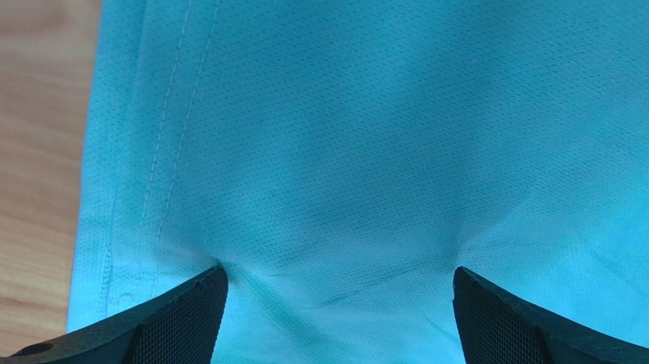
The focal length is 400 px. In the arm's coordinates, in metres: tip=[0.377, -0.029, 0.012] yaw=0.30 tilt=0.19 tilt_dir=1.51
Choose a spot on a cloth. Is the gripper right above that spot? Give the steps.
Cloth: pixel (344, 147)
Spot straight below the gripper: (338, 272)
Error right in the image ≈ 0.002 m
Error up in the image ≈ 0.053 m
Image right, in the arm's axes = (cos(yaw), sin(yaw)) = (cos(0.30), sin(0.30)) = (0.955, 0.296)
Image up, in the arm's axes = (-sin(yaw), cos(yaw)) = (-0.296, 0.955)
Move = error right · image right + error up · image up = 0.002 · (0.955, 0.296) + 0.053 · (-0.296, 0.955) = (-0.014, 0.051) m
New position = tip + move = (0.377, -0.029) + (-0.014, 0.051) = (0.363, 0.022) m
Distance to move = √((-0.014)² + 0.051²) = 0.053 m
Lined up (within 0.02 m)? 0.053 ≥ 0.02, so no
